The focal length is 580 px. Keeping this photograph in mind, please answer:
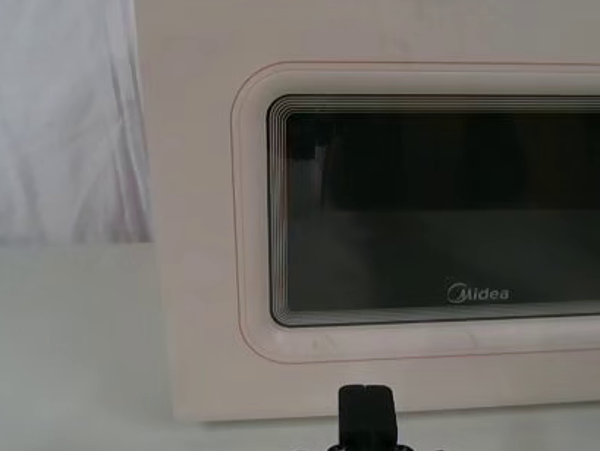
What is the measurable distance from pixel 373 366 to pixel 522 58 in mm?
177

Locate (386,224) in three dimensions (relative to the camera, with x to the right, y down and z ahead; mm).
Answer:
(44, -1, 292)

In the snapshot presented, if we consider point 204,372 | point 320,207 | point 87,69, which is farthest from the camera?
point 87,69

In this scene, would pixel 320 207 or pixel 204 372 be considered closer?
pixel 320 207

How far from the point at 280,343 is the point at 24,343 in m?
0.223

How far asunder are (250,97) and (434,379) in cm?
18.7

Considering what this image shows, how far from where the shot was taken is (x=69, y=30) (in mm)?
564

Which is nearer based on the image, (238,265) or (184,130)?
(184,130)

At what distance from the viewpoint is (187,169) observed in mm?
267

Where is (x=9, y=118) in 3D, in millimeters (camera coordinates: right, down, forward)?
(-292, -108, 593)

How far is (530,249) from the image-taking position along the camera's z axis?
304 millimetres

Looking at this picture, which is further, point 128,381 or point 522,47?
point 128,381

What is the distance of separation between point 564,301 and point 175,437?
0.234m

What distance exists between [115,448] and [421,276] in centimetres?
19.9

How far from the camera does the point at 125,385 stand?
38.6cm

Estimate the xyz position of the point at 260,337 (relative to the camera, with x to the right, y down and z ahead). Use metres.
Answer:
(-0.020, 0.058, 0.309)

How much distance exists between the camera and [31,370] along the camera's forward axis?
403 millimetres

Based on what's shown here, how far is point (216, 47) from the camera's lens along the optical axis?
0.801ft

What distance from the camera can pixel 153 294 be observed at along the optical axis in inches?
19.10

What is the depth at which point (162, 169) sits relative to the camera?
0.266 meters

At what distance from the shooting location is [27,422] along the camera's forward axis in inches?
14.20

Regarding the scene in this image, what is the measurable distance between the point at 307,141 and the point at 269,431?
0.580 ft

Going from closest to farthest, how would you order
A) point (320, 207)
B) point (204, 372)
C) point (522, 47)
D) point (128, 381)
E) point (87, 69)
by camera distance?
1. point (522, 47)
2. point (320, 207)
3. point (204, 372)
4. point (128, 381)
5. point (87, 69)
